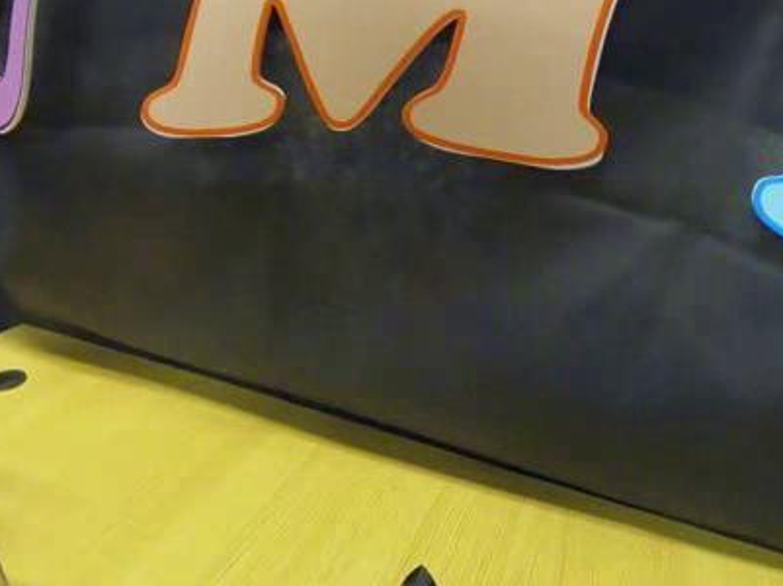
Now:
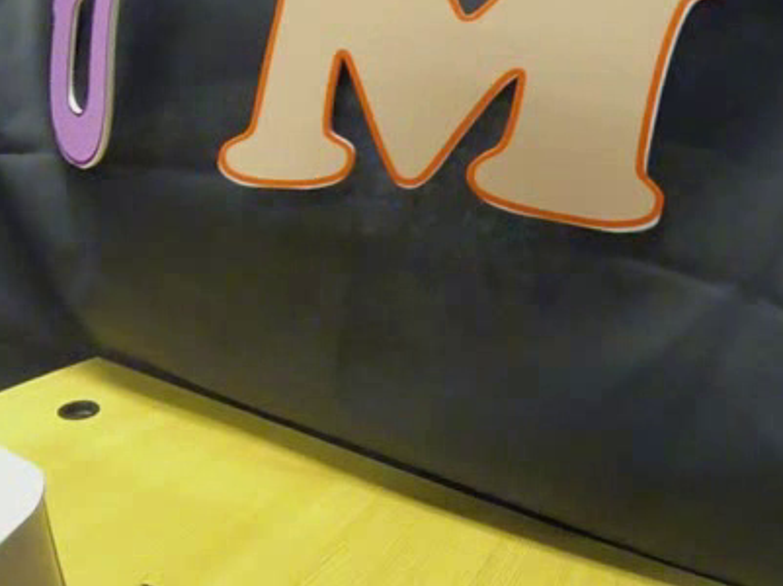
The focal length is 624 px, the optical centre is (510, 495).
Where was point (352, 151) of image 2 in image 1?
[282, 96]
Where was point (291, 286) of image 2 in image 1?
[219, 237]
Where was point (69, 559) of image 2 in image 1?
[2, 541]
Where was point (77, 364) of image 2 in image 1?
[0, 333]
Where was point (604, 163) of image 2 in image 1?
[546, 100]
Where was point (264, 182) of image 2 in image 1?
[189, 133]
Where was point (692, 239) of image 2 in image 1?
[636, 176]
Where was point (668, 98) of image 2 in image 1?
[614, 38]
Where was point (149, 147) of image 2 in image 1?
[69, 106]
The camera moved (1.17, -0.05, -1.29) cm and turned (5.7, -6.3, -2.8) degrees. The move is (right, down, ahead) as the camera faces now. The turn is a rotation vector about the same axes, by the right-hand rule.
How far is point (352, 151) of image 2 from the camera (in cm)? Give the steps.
Same point in image 1: (282, 96)
Lens distortion: too large to triangulate
Estimated depth ≈ 44.8 cm
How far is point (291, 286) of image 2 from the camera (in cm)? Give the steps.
Same point in image 1: (219, 237)
Lens distortion: too large to triangulate
Estimated depth ≈ 55.4 cm
